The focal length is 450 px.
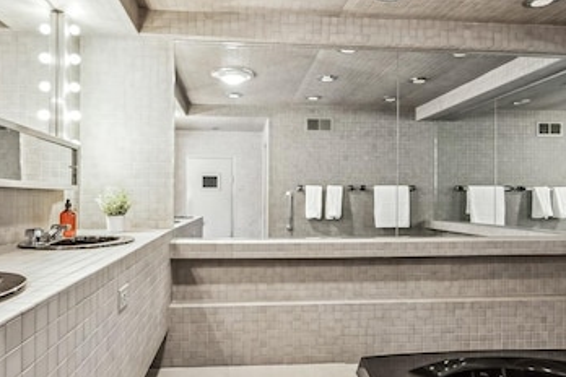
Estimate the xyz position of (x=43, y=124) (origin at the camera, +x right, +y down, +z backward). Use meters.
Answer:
(-1.29, -0.34, -2.36)

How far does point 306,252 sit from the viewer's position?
2.86 meters

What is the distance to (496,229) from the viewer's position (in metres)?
3.28

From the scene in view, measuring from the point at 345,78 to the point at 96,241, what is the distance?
79.1 inches

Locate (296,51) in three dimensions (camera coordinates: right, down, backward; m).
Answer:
(0.08, -0.90, -3.01)

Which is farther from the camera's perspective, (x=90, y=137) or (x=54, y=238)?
(x=90, y=137)

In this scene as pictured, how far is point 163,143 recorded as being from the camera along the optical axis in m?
2.91

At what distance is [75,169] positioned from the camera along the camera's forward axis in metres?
2.79

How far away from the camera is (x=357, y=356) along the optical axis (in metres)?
2.83

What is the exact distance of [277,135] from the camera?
127 inches

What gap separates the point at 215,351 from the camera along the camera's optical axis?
273cm

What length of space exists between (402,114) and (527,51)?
0.94 metres

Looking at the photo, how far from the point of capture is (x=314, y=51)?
303cm

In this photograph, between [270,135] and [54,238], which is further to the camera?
[270,135]

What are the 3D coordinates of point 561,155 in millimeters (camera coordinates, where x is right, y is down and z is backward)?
(2060, -238, -3410)

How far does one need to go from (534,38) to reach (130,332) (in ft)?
10.6

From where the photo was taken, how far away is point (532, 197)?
3372 mm

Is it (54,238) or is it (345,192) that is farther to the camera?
(345,192)

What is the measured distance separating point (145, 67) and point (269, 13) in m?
0.87

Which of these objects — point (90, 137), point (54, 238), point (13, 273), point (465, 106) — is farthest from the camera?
point (465, 106)

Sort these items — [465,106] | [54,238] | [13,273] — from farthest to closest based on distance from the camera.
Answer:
[465,106] → [54,238] → [13,273]

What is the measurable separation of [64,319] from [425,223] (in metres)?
2.64

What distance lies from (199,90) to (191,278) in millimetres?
1297
